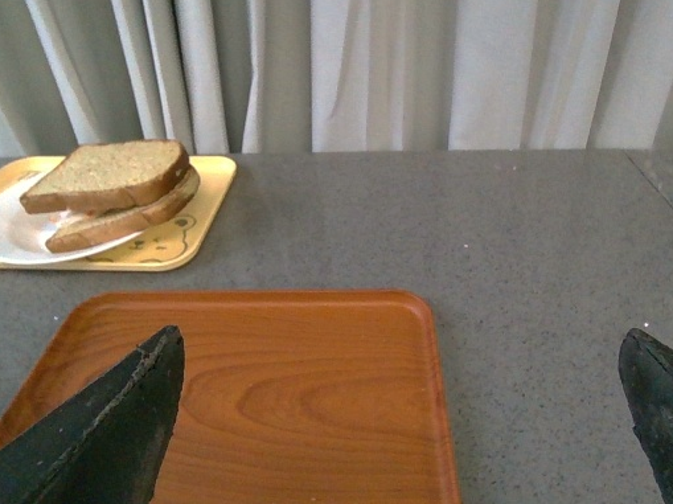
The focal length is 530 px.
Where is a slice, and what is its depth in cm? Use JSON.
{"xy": [103, 177], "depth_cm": 50.6}
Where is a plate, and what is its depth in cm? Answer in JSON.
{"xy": [9, 234], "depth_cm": 56.5}
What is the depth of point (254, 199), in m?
0.619
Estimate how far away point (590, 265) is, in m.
0.506
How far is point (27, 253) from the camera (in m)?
0.524
